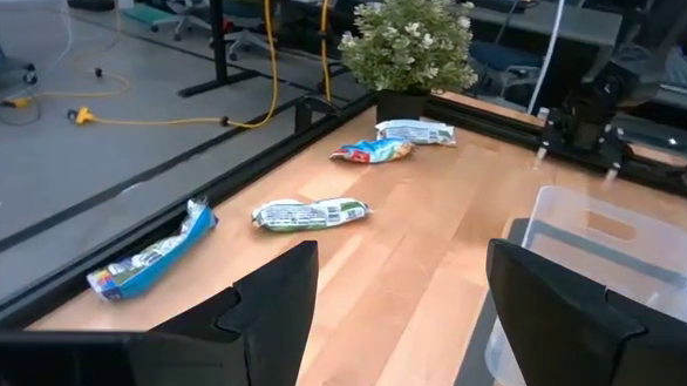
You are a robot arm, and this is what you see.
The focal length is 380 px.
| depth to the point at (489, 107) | 0.791 m |
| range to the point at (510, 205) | 0.489 m |
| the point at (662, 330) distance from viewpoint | 0.057 m |
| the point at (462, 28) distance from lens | 0.525 m |
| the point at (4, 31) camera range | 3.644 m |
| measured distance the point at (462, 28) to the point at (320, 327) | 0.444 m |
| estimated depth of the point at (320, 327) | 0.313 m |
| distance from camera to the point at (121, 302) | 0.314 m |
